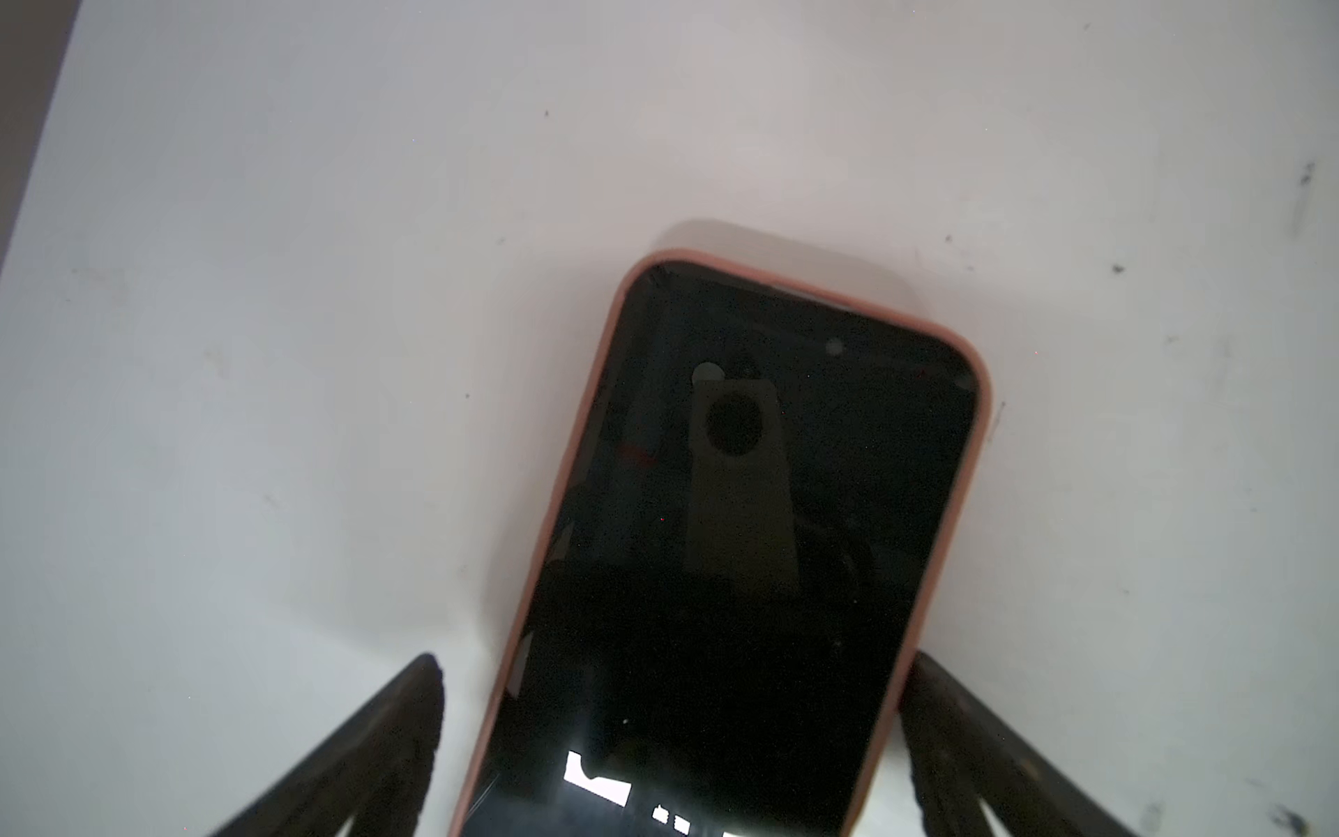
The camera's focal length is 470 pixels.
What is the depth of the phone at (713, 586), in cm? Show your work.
Real span ≈ 7.3 cm
Edge pixels: (542, 533), (914, 650)
Apparent span = √((914 − 542)² + (650 − 533)²) = 390 px
Distance = focal length × real span / apparent span = 470 × 7.3 / 390 = 8.8 cm
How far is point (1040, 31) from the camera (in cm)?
9.2
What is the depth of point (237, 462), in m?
0.11
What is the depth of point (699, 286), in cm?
8.9
